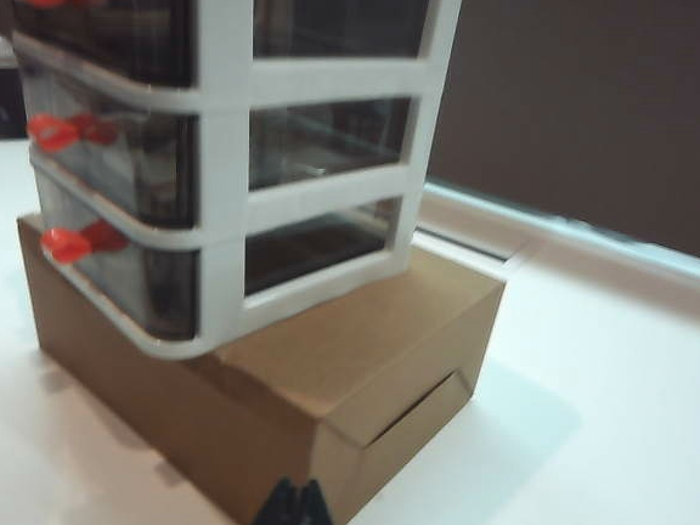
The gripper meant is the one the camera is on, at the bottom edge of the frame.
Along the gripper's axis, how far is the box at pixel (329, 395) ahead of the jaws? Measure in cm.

Around 10.5 cm

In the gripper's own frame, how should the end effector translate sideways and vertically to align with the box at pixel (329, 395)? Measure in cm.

Left 0.2 cm, down 7.2 cm

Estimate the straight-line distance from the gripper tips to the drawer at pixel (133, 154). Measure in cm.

Around 15.1 cm

